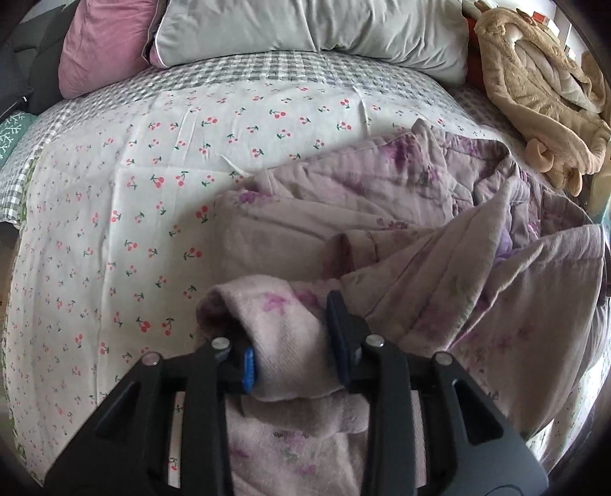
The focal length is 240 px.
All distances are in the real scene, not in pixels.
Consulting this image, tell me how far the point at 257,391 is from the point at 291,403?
2.6cm

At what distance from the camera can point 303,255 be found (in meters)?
0.160

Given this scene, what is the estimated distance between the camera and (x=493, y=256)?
0.087m

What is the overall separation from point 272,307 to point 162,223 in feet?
0.593

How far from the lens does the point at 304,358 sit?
0.086m

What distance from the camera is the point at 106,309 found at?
18.3 cm

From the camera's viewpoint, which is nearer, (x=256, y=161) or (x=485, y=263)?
(x=485, y=263)

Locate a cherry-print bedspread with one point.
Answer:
(152,190)

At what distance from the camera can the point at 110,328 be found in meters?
0.176

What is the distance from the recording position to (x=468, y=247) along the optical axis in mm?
99

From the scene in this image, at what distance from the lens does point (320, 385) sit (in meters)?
0.084

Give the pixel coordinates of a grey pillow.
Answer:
(305, 27)

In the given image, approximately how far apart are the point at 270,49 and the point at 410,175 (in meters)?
0.415

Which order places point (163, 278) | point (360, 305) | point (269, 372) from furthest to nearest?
point (163, 278)
point (360, 305)
point (269, 372)

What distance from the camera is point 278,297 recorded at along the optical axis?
10.2 cm

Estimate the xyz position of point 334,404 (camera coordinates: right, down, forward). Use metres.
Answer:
(0.018, 0.077, 0.090)

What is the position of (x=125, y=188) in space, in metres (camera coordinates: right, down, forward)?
(-0.194, -0.060, 0.211)

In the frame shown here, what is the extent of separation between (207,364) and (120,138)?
309 millimetres

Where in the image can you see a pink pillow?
(102, 41)

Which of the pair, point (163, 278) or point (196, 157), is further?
point (196, 157)
